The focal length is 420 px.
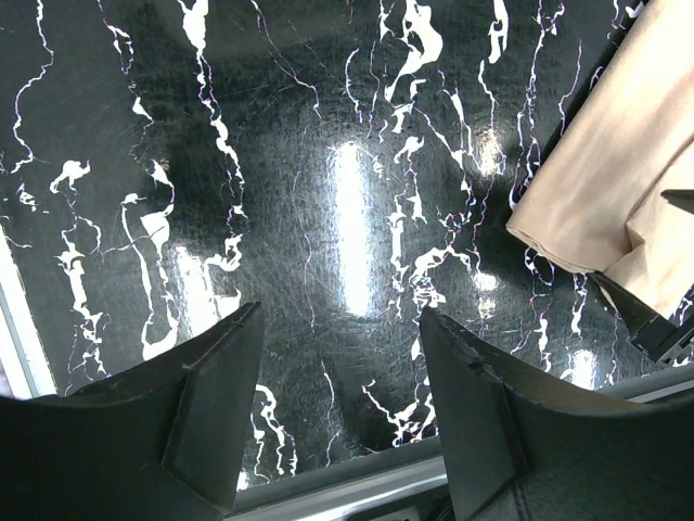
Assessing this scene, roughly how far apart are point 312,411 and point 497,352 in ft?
0.726

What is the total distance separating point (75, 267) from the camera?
228 mm

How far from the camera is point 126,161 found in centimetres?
22.1

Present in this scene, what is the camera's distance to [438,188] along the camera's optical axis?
278 millimetres

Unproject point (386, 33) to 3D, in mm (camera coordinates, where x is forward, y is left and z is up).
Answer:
(241, -22, 133)

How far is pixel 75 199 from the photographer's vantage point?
21.8 centimetres

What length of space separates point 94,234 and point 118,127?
0.059m

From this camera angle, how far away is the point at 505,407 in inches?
2.99

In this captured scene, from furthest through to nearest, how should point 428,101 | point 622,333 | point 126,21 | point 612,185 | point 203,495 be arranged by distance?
1. point 622,333
2. point 612,185
3. point 428,101
4. point 126,21
5. point 203,495

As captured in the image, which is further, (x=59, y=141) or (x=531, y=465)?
(x=59, y=141)

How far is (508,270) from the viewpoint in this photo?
31.4 centimetres

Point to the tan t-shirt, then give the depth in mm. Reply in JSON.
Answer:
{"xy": [618, 185], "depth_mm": 316}

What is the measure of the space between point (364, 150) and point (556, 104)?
14.1 cm

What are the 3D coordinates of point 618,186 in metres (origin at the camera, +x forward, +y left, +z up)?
(0.317, -0.204, 0.059)

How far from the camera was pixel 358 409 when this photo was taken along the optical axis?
0.310m

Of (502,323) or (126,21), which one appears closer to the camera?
(126,21)

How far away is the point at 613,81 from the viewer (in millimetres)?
288
